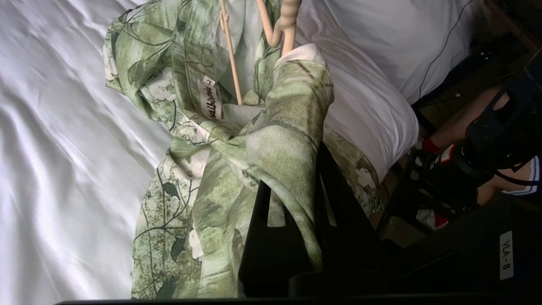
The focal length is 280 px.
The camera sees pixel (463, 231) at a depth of 0.245 meters.
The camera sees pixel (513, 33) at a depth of 0.815 meters.
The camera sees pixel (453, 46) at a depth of 1.072 meters.
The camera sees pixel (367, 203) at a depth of 0.458 meters.
